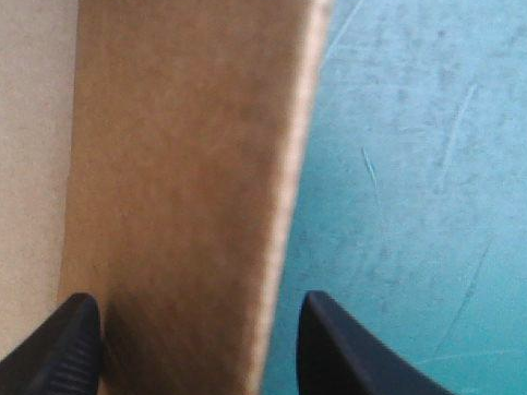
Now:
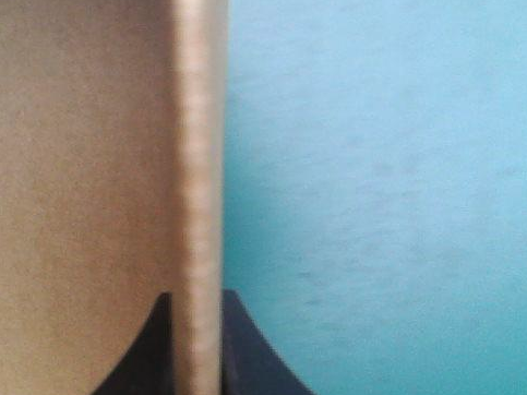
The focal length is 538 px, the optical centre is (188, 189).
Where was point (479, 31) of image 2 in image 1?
out of view
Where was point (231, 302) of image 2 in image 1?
on the gripper
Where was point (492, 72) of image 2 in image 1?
out of view
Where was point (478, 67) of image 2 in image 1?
out of view
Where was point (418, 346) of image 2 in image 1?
out of view
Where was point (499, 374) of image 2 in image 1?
out of view
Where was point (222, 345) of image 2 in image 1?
on the gripper
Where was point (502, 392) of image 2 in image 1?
out of view
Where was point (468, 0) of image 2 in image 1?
out of view
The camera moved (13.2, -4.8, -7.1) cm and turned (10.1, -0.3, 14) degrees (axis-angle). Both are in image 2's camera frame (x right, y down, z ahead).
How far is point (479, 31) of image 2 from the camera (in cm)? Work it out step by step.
Match in image 1: out of view, so can't triangulate
Depth ≈ 22.0 cm
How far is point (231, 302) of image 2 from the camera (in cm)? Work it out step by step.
Match in image 1: it moves with the camera, so can't triangulate
Depth ≈ 11.1 cm
